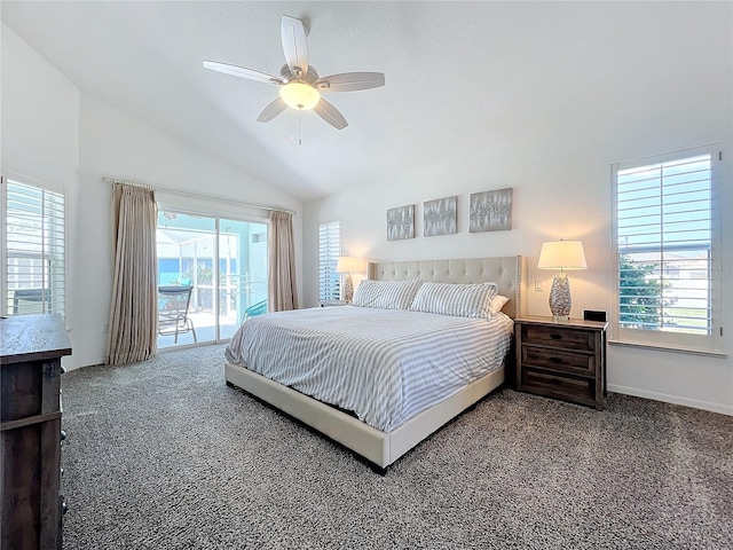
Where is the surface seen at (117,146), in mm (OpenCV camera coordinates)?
(-3157, -1633, 4062)

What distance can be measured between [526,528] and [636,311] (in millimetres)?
2412

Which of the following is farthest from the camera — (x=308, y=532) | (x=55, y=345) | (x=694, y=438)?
(x=694, y=438)

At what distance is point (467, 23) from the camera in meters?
2.30

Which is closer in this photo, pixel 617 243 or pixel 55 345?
pixel 55 345

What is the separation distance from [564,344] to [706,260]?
126 centimetres

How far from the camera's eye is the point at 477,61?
2.58 meters

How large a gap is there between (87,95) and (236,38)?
95.4 inches

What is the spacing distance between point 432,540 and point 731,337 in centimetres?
292

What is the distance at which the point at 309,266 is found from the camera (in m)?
6.13

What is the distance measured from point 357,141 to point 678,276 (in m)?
3.45

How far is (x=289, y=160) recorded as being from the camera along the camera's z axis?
4.73m

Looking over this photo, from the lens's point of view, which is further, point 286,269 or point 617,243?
point 286,269

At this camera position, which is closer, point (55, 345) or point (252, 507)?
point (55, 345)

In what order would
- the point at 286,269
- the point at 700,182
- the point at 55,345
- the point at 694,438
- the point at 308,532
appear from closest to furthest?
the point at 55,345 < the point at 308,532 < the point at 694,438 < the point at 700,182 < the point at 286,269

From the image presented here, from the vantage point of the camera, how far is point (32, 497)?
0.99m

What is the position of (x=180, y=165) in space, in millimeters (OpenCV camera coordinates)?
(-2677, -1573, 4609)

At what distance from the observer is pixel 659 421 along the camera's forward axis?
2.44 metres

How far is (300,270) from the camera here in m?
6.28

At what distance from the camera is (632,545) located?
52.9 inches

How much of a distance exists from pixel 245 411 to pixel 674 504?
8.95ft

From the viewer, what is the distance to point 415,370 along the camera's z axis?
6.59 feet

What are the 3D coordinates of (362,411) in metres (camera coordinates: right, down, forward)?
(-0.02, 0.83, 1.94)
